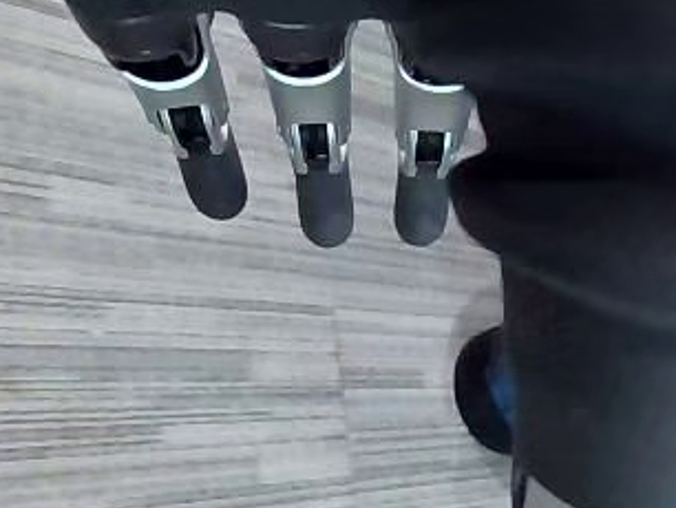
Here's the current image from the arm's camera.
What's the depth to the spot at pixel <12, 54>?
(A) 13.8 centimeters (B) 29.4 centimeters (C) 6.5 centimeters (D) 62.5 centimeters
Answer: D
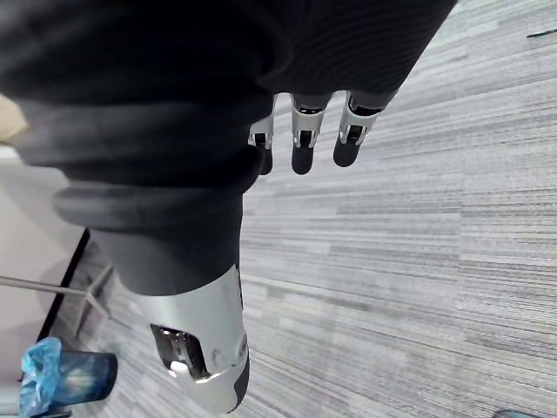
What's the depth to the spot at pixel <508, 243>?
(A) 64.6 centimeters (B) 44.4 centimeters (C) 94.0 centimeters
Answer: B
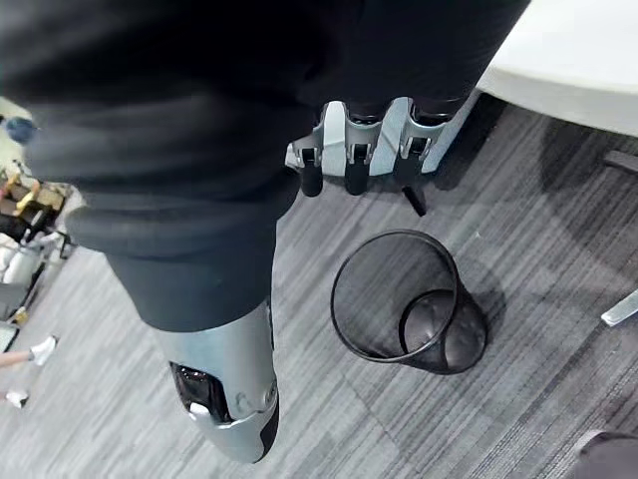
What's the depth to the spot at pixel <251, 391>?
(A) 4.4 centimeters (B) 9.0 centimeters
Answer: B
